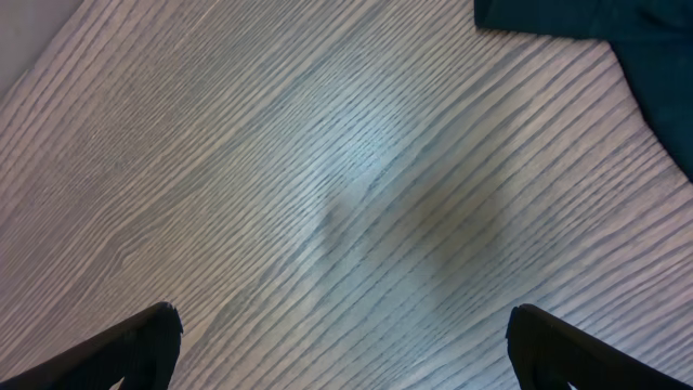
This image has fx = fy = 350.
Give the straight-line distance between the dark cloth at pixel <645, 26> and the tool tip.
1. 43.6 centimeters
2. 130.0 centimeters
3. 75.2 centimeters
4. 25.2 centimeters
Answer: 4
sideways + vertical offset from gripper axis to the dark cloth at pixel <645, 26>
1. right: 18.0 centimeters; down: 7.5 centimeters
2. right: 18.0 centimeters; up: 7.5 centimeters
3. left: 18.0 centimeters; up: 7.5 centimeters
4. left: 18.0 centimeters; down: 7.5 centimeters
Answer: 2
